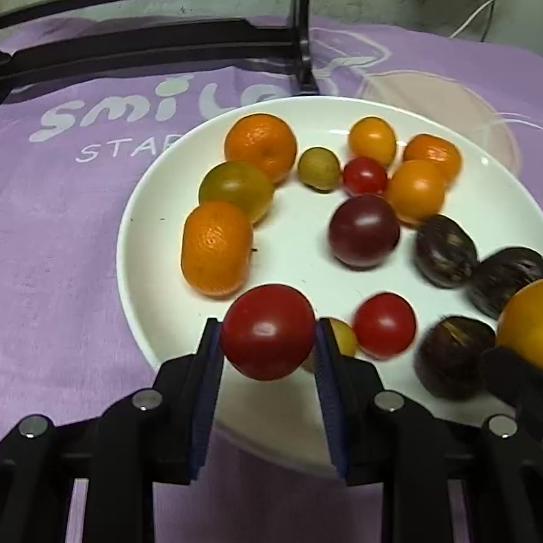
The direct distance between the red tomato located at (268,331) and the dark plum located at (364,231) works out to 3.9 in.
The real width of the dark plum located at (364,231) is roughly 1.6 in.
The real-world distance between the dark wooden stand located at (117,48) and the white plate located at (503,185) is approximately 13.9 in.
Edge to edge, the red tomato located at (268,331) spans 1.2 in.
